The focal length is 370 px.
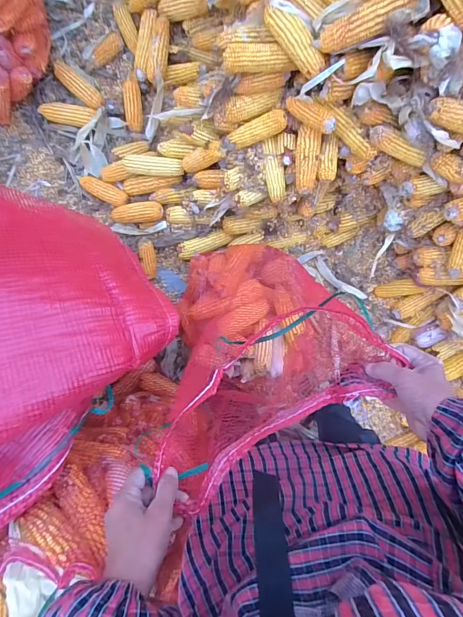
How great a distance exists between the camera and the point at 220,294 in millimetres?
893

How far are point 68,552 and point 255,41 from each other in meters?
0.901

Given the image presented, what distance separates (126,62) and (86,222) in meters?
0.522

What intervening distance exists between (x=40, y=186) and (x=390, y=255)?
3.273 feet

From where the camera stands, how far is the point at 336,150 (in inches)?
32.21

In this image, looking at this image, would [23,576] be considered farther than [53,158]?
No

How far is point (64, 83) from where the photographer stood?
36.38 inches

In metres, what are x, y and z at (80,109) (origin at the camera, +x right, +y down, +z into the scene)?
(-0.386, -0.510, 0.942)

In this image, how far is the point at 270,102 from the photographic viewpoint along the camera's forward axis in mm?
794

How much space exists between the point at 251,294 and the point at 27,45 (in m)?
0.738

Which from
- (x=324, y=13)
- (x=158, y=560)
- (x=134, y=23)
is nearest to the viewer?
(x=158, y=560)

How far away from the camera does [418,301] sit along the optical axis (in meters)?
1.008

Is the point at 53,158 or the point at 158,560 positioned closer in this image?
the point at 158,560

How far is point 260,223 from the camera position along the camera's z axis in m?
0.997

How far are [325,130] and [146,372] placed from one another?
2.535 ft

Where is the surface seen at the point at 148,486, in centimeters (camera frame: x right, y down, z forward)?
(-9.1, 19.6, 40.5)

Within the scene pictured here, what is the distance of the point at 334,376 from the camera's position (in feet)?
3.610

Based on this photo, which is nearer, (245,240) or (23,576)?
(23,576)

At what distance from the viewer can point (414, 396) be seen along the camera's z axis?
1.316 feet

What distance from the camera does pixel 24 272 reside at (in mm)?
520

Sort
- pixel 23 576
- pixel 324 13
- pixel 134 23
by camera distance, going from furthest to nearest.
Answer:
pixel 134 23 > pixel 324 13 > pixel 23 576

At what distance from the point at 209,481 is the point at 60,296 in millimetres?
327

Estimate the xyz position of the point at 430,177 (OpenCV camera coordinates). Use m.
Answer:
(0.444, -0.293, 0.825)
